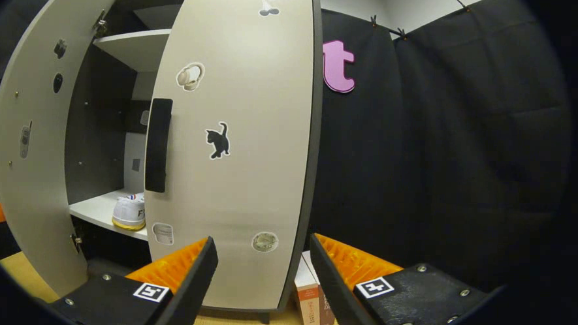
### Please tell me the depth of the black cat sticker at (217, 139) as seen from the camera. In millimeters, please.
~475 mm.

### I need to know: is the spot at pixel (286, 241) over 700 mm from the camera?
Nope.

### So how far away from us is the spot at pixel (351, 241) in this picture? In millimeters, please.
~1140 mm.

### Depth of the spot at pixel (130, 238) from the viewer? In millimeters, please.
~649 mm.

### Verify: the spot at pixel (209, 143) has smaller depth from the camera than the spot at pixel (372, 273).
Nope.

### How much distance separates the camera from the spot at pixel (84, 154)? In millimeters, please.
~556 mm.

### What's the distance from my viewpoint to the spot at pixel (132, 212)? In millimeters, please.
~516 mm.

